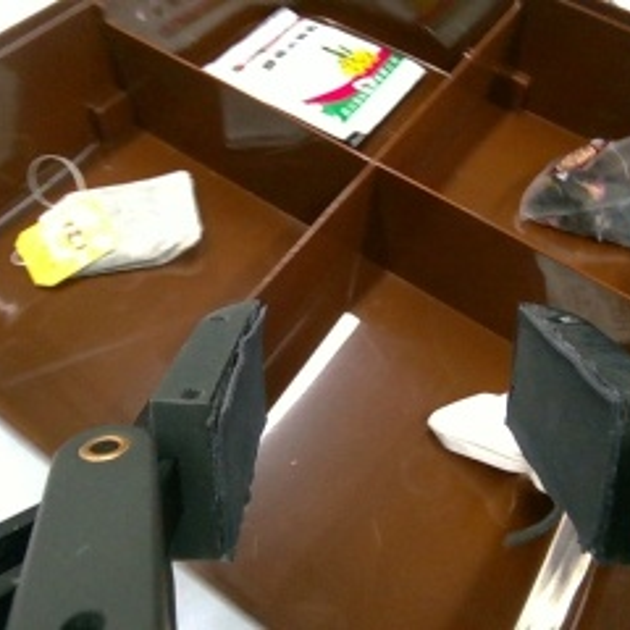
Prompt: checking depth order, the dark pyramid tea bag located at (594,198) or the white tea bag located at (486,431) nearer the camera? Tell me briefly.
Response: The white tea bag, it seems.

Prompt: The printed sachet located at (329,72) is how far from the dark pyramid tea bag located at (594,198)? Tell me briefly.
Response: Roughly 13.2 cm in a straight line.

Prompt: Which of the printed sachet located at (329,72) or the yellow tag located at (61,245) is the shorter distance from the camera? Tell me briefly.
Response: The yellow tag, it seems.

